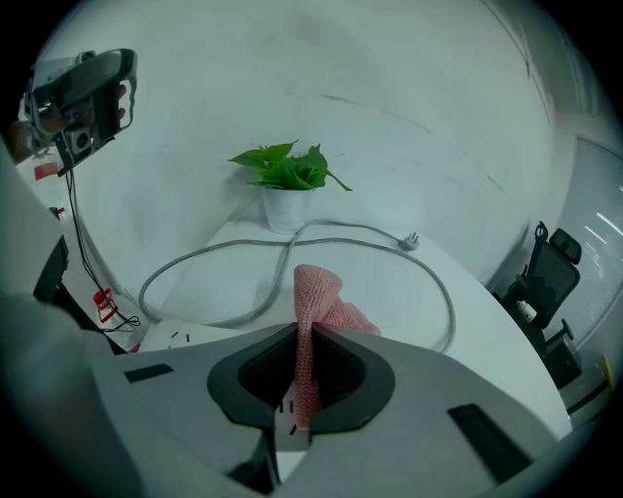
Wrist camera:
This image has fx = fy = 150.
### How far does the camera sit from point column 199, row 224, in cm?
Approximately 35.1 cm.

### How far does the camera sit from point column 215, row 312, in cm?
Approximately 14.2 cm.

### How far does the camera sit from point column 256, row 266, in cm?
Approximately 21.7 cm.

### How far does the camera sit from point column 360, row 124, in cm?
Approximately 27.8 cm.

